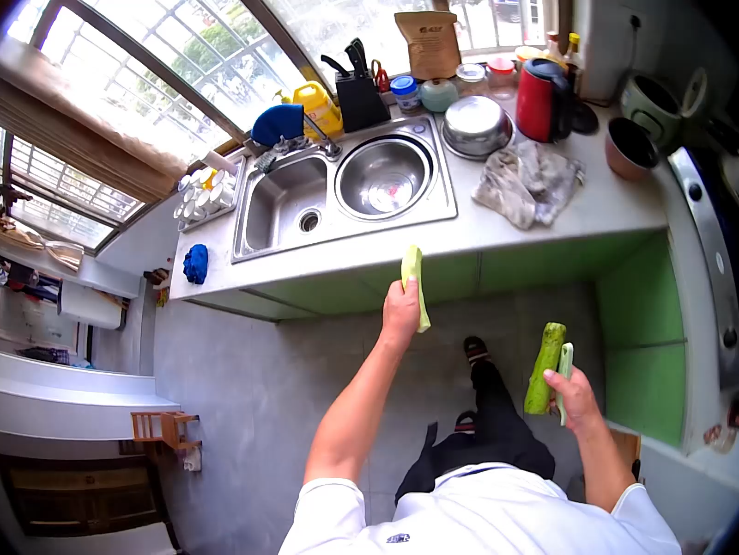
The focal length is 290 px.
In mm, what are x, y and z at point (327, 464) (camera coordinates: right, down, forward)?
(-58, 257, 328)

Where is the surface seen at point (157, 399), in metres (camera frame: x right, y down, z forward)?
(-2.008, 1.140, 1.940)

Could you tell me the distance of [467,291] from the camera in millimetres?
1141

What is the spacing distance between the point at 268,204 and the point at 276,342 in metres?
0.958

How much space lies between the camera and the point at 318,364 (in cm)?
151.7

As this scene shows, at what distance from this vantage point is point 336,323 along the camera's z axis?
1590 mm

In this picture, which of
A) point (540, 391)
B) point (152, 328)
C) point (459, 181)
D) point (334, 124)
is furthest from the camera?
point (152, 328)

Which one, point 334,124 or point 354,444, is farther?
point 334,124

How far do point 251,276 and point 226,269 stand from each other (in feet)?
0.456

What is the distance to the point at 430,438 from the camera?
62.2 centimetres

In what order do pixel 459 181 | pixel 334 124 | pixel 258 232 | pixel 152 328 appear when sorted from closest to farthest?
pixel 459 181
pixel 334 124
pixel 258 232
pixel 152 328

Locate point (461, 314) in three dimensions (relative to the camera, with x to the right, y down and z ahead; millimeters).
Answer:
(404, 162, 1199)

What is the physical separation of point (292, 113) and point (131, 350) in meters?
2.817

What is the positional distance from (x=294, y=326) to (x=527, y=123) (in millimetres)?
1565

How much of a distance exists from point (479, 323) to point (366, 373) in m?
0.973

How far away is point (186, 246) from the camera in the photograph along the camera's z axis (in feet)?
3.548

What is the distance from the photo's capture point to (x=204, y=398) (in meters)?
1.803

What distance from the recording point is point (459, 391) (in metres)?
1.230

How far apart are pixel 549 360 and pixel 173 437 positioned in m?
2.299

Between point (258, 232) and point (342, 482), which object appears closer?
point (342, 482)

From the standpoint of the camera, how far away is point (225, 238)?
966mm

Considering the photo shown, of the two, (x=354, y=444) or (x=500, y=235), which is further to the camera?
(x=500, y=235)

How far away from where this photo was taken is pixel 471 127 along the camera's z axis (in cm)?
63.7
